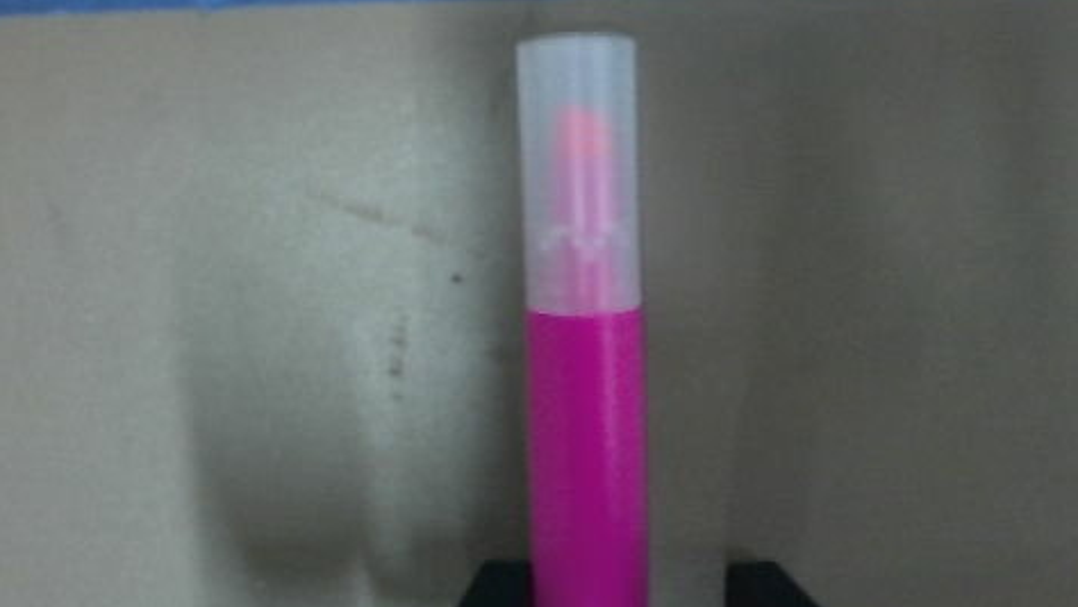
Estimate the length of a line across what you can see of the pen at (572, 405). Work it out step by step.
Actual size ~ 1.5 cm
Opposite edges: (532, 407), (643, 404)
Size in pixels = sqrt((643 - 532)**2 + (407 - 404)**2) = 111 px
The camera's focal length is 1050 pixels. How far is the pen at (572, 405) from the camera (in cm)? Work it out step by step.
Depth = focal length * actual size / size in pixels = 1050 * 1.5 / 111 = 14.2 cm
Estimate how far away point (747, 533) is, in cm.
15.0
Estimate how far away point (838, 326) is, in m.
0.148
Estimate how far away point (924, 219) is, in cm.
14.7
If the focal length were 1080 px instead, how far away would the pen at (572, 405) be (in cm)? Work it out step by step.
Depth = focal length * actual size / size in pixels = 1080 * 1.5 / 111 = 14.6 cm
